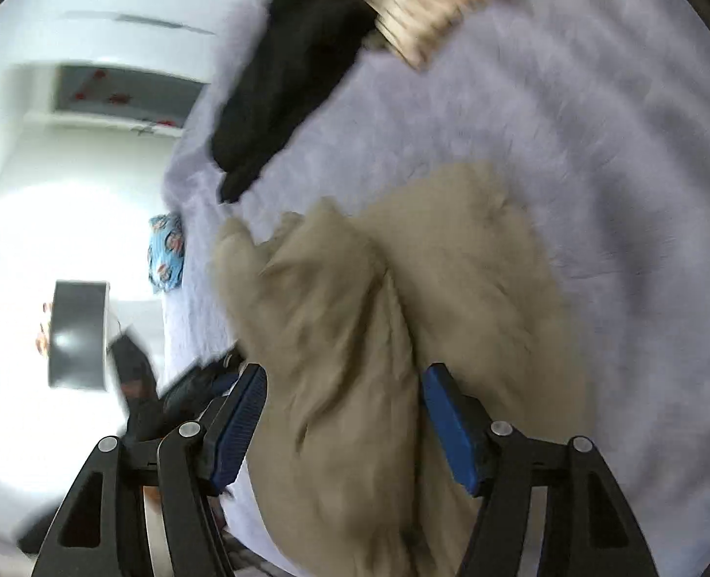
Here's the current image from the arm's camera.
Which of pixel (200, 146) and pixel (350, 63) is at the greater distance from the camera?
Pixel (200, 146).
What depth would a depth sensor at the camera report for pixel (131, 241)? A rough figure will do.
Approximately 164 cm.
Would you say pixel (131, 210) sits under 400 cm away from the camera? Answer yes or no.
Yes.
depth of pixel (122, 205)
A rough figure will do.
Approximately 163 cm.
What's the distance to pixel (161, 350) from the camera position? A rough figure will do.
Approximately 157 cm.
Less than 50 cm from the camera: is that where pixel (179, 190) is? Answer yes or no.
No.
